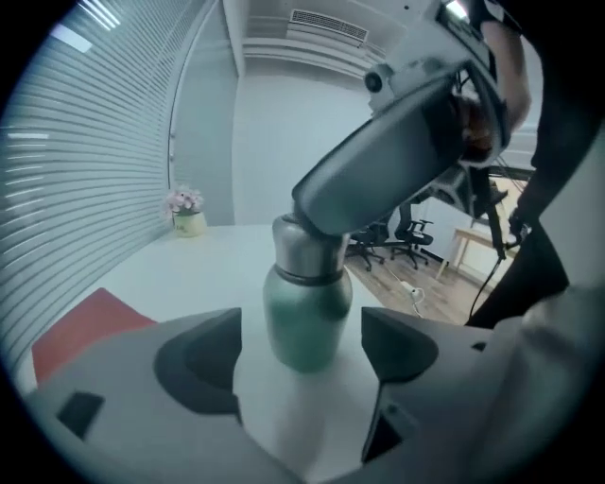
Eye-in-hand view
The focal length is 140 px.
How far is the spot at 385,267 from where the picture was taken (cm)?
187.4 cm
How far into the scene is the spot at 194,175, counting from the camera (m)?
0.696 m
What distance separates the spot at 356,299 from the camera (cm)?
21.0 cm
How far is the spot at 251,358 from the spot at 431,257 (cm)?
322.0 cm
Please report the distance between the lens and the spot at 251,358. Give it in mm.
119 mm
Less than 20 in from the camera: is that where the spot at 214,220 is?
No
